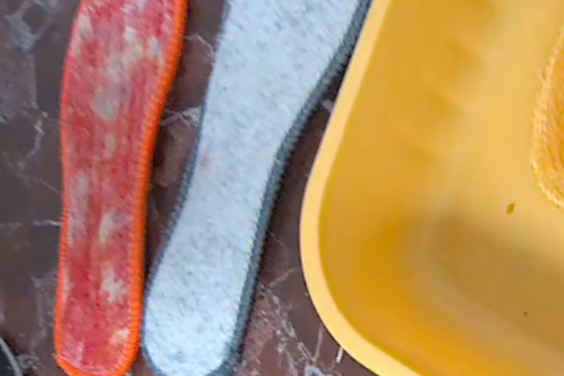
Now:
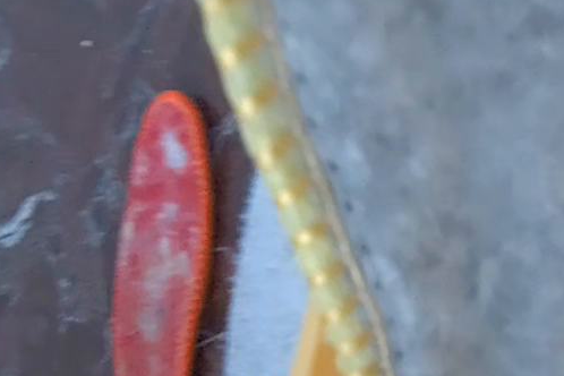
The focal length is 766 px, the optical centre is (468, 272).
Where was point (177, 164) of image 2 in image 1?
out of view
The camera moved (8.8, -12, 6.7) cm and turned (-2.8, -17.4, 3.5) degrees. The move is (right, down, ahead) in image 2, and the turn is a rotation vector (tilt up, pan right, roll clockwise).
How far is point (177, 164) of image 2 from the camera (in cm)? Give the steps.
Match in image 1: out of view, so can't triangulate
Depth by eye ≈ 36.4 cm
